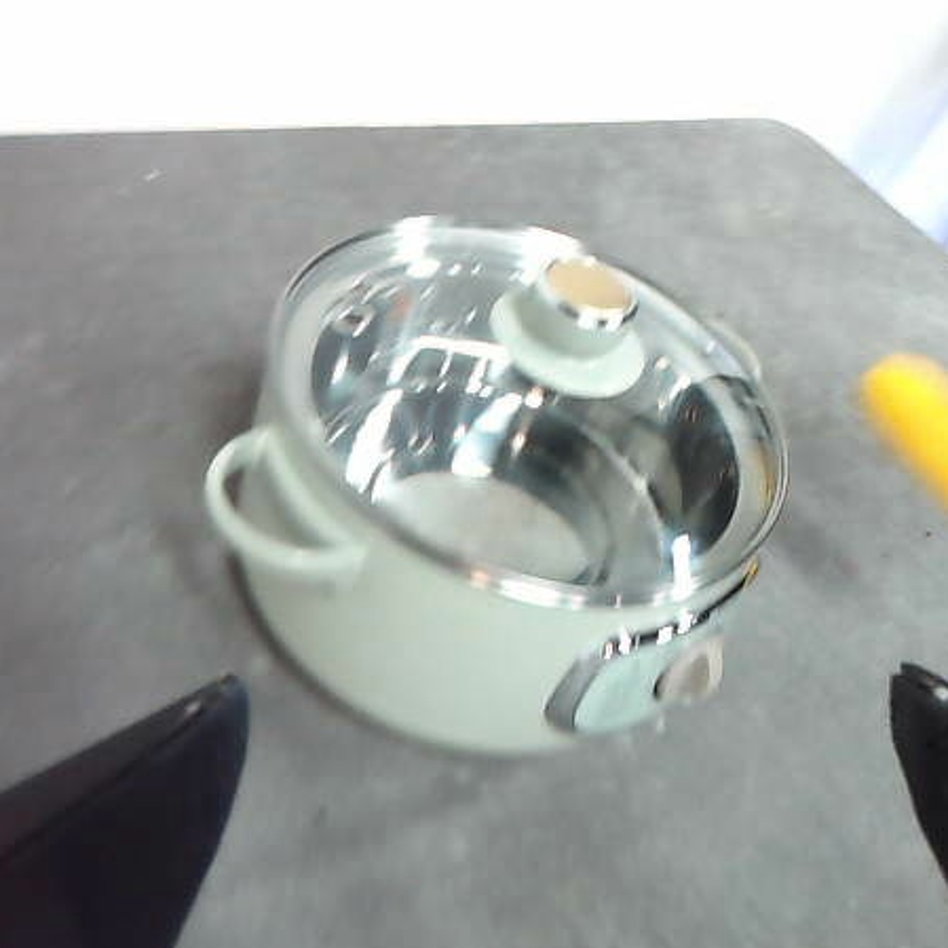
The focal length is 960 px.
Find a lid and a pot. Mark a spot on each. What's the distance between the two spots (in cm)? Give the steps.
Lid: at (501, 391), depth ≈ 51.8 cm
Pot: at (509, 469), depth ≈ 55.5 cm
Gap in the image plane ≈ 4.1 cm
Depth gap = 55.5 - 51.8 = 3.7 cm
Straight-line distance = sqrt(gap in the image plane^2 + depth gap^2) = sqrt(4.1^2 + 3.7^2) = 5.5 cm
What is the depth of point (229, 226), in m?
0.66
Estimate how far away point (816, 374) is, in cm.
77.4
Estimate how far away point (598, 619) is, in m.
0.37
